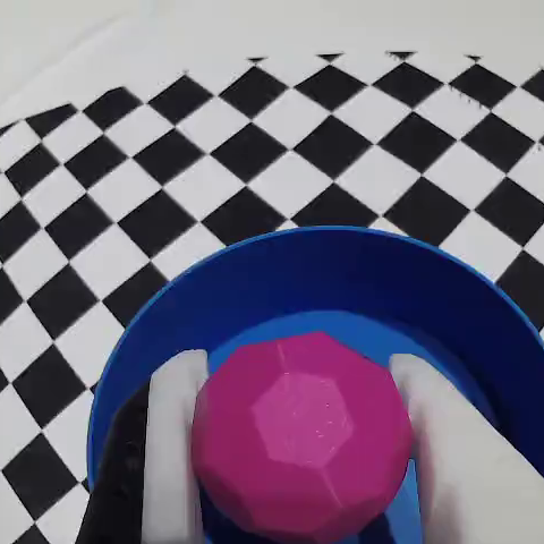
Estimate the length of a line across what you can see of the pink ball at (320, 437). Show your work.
Physical size ≈ 3.4 cm
Edge pixels: (193, 461), (408, 421)
Apparent size = √((408 − 193)² + (461 − 421)²) = 219 px
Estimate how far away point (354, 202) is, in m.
0.195
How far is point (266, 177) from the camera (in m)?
0.201
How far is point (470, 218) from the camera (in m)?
0.190
